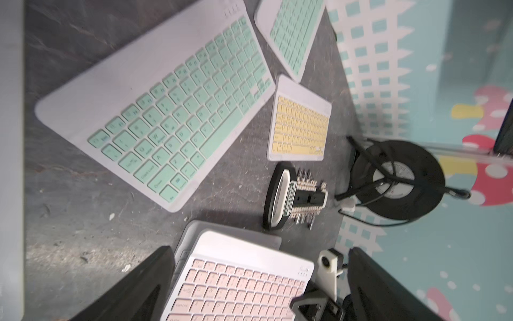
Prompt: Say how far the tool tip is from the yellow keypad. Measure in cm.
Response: around 33.4 centimeters

